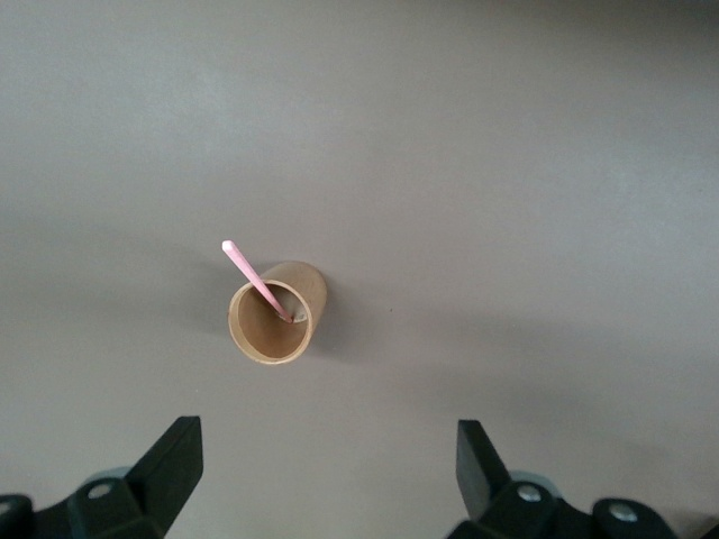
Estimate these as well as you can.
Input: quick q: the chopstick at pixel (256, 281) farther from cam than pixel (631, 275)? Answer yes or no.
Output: No.
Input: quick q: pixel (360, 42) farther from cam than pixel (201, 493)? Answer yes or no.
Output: No.
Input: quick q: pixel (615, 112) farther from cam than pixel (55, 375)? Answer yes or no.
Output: No.
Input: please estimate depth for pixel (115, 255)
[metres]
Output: 0.528 metres.
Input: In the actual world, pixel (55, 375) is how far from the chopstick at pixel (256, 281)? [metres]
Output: 0.381 metres.
